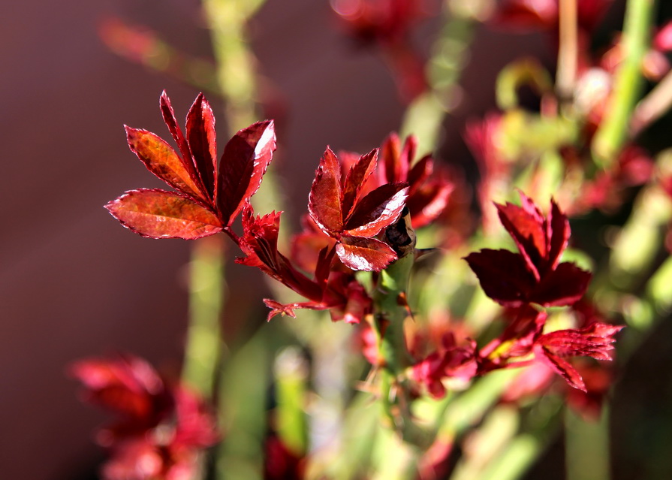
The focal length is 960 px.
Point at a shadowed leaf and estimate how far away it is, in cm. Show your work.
Pixel: (243, 167)
Edge pixels: (222, 221), (266, 120)
Apparent size = √((266 − 222)² + (221 − 120)²) = 110 px
Actual size ≈ 2.6 cm
Depth = focal length × actual size / apparent size = 960 × 2.6 / 110 = 22.7 cm
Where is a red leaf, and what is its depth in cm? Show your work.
Pixel: (164, 214)
Edge pixels: (105, 205), (221, 224)
Apparent size = √((221 − 105)² + (224 − 205)²) = 118 px
Actual size ≈ 2.7 cm
Depth = focal length × actual size / apparent size = 960 × 2.7 / 118 = 22.0 cm
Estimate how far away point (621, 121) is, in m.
0.330
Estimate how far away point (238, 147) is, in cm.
22.4
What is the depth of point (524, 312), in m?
0.252
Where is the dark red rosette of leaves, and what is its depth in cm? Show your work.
Pixel: (194, 176)
Edge pixels: (122, 222), (272, 125)
Apparent size = √((272 − 122)² + (222 − 125)²) = 179 px
Actual size ≈ 4.2 cm
Depth = focal length × actual size / apparent size = 960 × 4.2 / 179 = 22.5 cm
